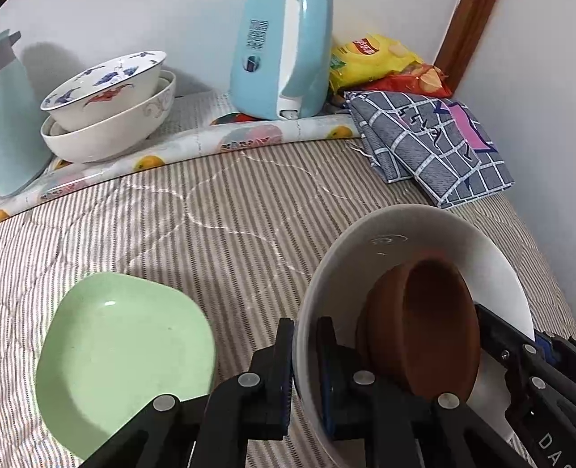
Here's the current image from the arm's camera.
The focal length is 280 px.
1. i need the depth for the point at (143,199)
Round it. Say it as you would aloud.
twenty-seven centimetres
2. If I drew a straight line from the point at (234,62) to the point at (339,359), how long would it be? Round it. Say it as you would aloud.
thirty-eight centimetres
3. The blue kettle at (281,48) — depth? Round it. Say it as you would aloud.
twenty-eight centimetres
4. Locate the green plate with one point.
(125,347)
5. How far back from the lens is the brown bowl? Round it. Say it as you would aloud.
eleven centimetres
